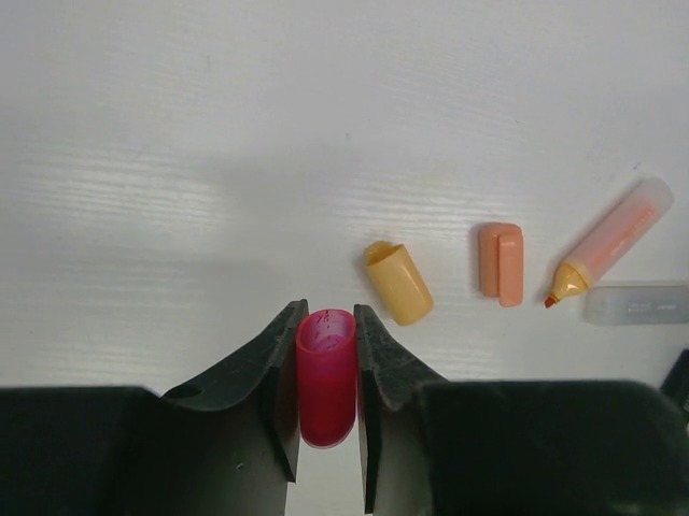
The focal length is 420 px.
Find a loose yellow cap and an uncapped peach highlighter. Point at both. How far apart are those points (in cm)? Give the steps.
Loose yellow cap: at (398, 283), depth ≈ 21.8 cm
Uncapped peach highlighter: at (607, 242), depth ≈ 24.4 cm
Offset across the image ≈ 12.8 cm
Depth offset = 24.4 - 21.8 = 2.6 cm
Distance = √(offset across the image² + depth offset²) = √(12.8² + 2.6²) = 13.1 cm
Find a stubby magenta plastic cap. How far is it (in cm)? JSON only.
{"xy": [326, 392], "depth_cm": 11.3}
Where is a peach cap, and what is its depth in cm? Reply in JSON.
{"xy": [502, 262], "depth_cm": 22.8}
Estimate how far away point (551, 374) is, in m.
0.266
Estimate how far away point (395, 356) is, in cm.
9.4
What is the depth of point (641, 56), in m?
0.244
